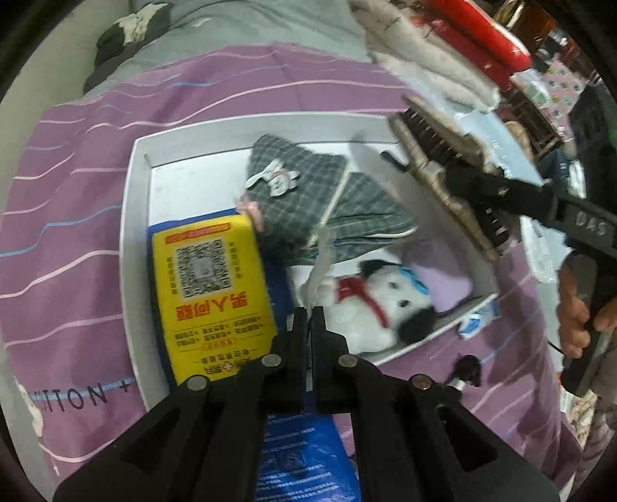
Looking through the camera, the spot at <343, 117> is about 18.8 cm away.
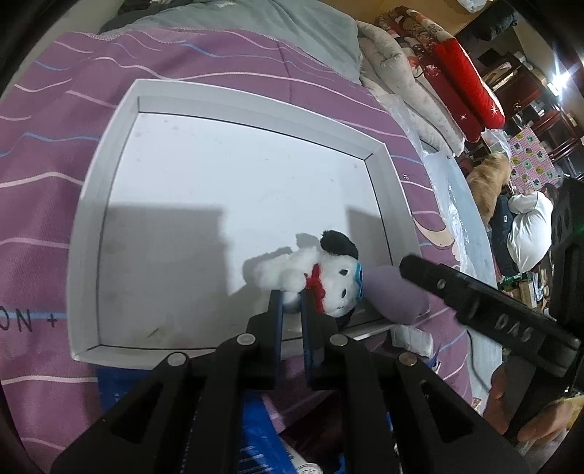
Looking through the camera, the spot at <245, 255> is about 15.4 cm away.
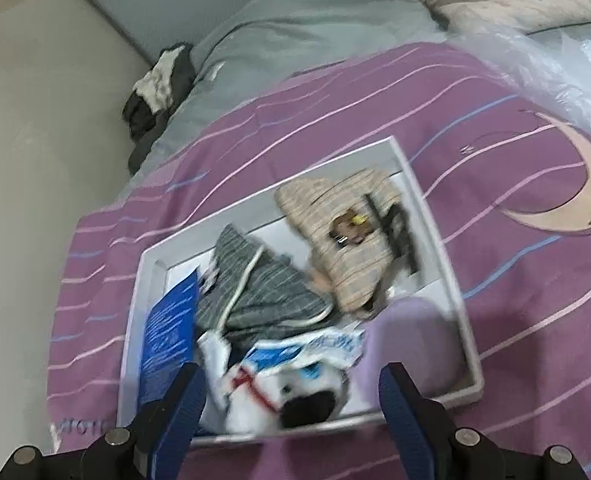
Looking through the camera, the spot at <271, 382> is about 18.5 cm away.
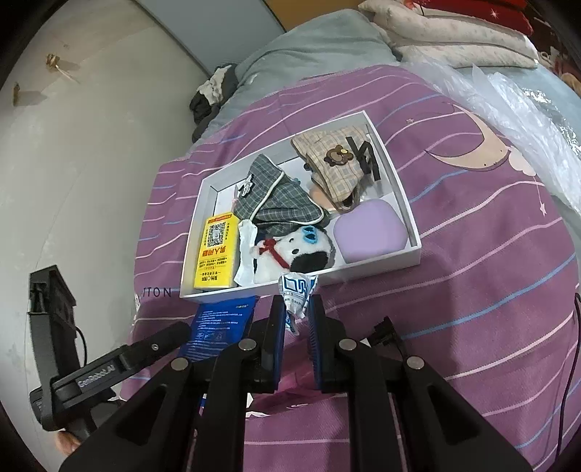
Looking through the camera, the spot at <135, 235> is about 47.4 cm away.
